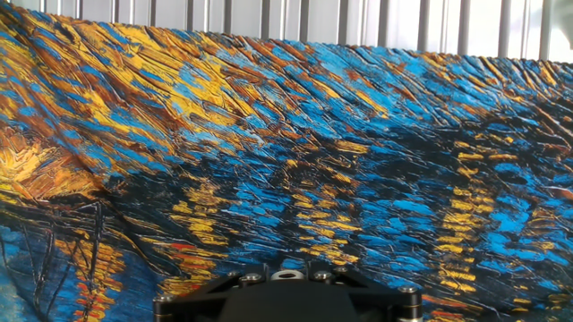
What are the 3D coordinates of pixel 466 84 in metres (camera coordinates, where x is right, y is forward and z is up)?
(0.182, 0.417, 0.084)

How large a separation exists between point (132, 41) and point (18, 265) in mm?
280

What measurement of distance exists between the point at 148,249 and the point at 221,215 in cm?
8.6

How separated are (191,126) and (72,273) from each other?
21.1cm

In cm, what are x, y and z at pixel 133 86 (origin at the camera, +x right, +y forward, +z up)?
(-16.8, 43.7, 8.6)

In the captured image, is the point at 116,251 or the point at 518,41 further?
the point at 116,251

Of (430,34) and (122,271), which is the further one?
(122,271)

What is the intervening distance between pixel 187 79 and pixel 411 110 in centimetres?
23.9

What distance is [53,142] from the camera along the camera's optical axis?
44.6cm

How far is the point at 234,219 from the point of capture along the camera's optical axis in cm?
43.9

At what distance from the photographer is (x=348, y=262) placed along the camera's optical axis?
17.16 inches

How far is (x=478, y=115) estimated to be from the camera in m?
0.418

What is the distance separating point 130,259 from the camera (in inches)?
17.59

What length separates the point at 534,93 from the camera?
0.413 metres

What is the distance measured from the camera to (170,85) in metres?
0.435

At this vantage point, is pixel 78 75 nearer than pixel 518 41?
No

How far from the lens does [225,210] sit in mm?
440

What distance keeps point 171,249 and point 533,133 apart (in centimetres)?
39.6

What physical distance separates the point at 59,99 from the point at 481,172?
44.9cm

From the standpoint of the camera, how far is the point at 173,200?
17.37 inches

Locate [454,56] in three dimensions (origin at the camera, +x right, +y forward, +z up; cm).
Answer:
(16.9, 41.6, 11.2)
